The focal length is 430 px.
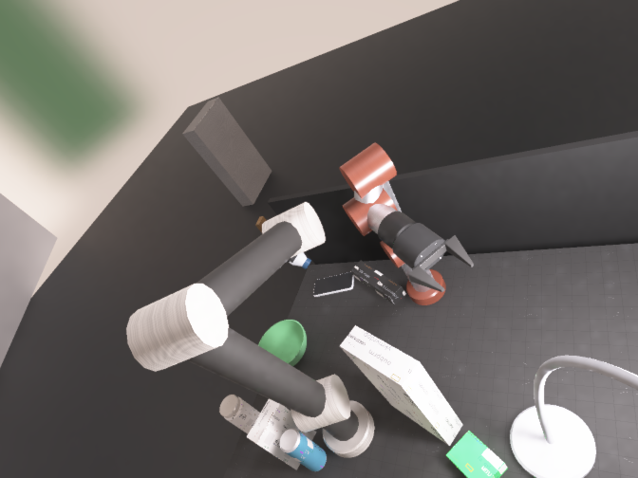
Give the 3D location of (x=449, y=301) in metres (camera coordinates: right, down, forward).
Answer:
(0.346, 0.166, 1.157)

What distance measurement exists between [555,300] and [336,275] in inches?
25.06

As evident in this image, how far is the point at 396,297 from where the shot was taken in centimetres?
122.3

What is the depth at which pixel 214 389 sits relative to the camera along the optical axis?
8.088 feet

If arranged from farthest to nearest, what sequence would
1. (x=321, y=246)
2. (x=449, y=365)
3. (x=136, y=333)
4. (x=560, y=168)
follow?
(x=321, y=246), (x=449, y=365), (x=560, y=168), (x=136, y=333)

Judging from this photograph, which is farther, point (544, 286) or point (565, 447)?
point (544, 286)

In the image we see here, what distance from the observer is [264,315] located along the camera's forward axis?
8.783 feet

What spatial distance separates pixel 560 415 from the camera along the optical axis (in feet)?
2.77

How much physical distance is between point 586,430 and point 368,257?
779mm

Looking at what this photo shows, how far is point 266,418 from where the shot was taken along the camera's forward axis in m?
0.97

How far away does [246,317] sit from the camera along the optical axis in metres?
2.75

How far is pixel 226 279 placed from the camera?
681mm

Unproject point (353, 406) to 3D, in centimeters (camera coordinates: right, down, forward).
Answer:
(8.3, 40.5, 104.7)

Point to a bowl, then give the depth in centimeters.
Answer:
(286,340), 133.3 centimeters

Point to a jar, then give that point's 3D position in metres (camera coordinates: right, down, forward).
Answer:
(238, 413), at (-0.202, 0.439, 1.088)

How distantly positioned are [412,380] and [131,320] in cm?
47.6

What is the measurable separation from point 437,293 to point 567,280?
0.30 meters

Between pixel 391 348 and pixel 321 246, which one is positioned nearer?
pixel 391 348

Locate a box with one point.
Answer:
(378, 283)

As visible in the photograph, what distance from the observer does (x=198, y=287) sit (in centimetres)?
61.2
